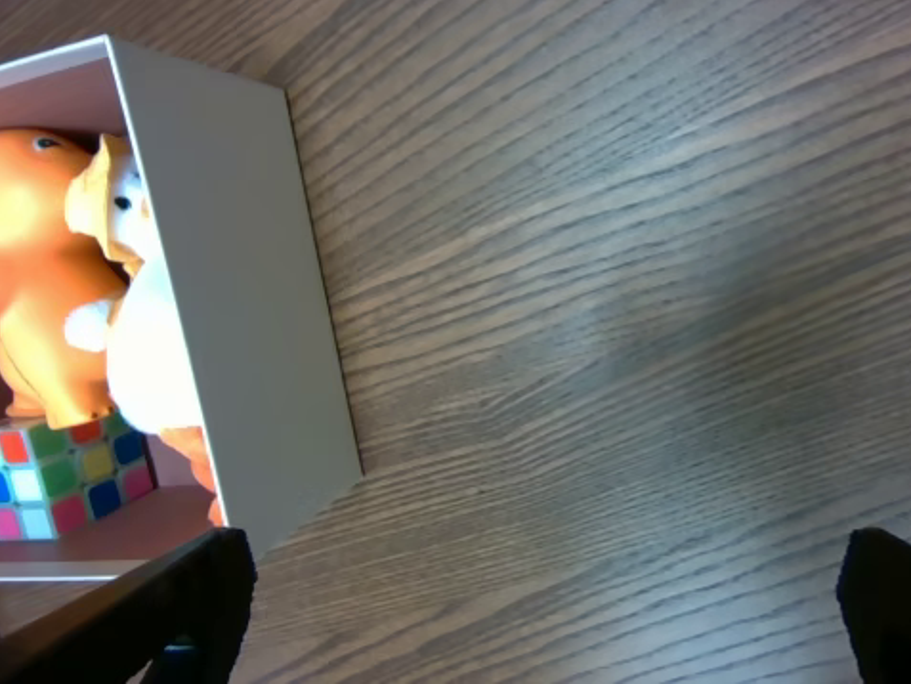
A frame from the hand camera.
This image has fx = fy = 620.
Query: need to line the fingers up with the colour-sticker puzzle cube, which way, left or right?
Result: Left.
Query: Q: lateral offset of the box seen at (x=205, y=123) from the end effector's fingertips.
Result: That's 0.126 metres to the left.
Query: With 0.41 metres more along my pointing direction, would I still be short of the orange toy seen at (x=39, y=272)? (Y/N)
Result: N
Query: sideways move needed to align with the orange toy seen at (x=39, y=272)?
Result: Around 0.221 metres to the left.
Query: how far is the colour-sticker puzzle cube in front of gripper along the direction its pointing
Result: Looks like 0.158 metres.
Query: If the gripper moves 0.35 metres in the direction it points, is it still short of the box seen at (x=205, y=123), or not? (Y/N)
Result: N
